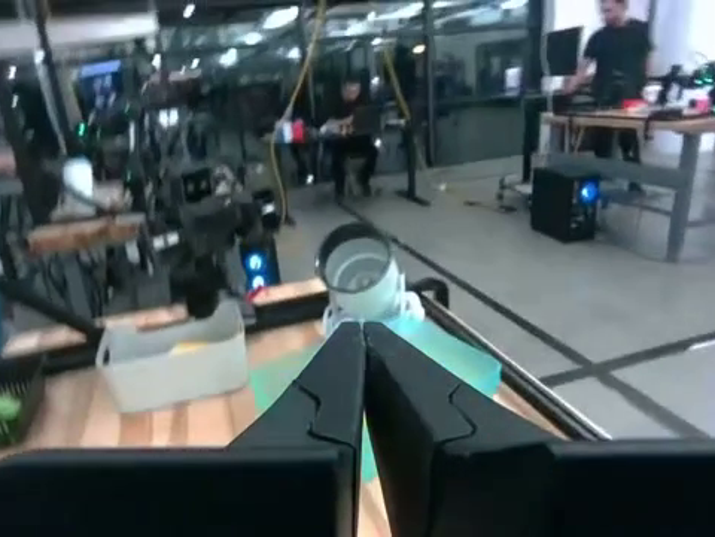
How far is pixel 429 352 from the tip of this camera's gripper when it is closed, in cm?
59.4

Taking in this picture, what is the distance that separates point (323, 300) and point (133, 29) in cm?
415.5

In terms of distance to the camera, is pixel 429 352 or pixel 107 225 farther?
pixel 107 225

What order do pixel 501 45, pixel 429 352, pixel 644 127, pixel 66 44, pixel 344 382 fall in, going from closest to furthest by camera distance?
pixel 344 382, pixel 429 352, pixel 644 127, pixel 66 44, pixel 501 45

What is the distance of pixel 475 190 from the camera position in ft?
16.192

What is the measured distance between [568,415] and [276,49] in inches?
171.52

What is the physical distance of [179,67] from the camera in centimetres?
414.4

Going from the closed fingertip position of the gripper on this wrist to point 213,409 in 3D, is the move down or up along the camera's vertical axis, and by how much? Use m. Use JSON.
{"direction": "down", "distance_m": 0.166}

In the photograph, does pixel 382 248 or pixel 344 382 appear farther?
pixel 382 248

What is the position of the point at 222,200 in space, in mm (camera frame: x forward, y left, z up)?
(588, 166, 83)

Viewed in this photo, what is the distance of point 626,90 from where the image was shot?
3441mm

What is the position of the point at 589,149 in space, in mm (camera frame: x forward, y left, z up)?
(3598, -1650, 849)

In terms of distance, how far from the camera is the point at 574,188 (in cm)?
333.3

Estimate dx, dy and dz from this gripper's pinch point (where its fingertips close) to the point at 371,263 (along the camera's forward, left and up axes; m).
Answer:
(0.578, -0.016, 0.026)

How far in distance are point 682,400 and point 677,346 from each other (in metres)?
0.411

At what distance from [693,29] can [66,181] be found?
389.8cm

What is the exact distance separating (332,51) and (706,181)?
3.027 metres

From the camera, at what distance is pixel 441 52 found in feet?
14.874

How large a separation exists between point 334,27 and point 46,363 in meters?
4.269

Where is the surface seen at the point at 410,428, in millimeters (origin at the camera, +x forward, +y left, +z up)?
(77, -8, -25)

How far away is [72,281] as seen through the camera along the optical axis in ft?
6.087

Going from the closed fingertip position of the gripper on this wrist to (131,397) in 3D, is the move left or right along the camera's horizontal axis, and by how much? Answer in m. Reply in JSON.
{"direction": "left", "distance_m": 0.296}

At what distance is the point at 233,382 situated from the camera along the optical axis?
0.657 m

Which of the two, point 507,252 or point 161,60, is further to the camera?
point 161,60

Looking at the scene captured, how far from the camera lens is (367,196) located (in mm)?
5072

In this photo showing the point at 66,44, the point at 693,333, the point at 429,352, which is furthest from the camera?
the point at 66,44

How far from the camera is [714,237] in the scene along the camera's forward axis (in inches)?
133.06
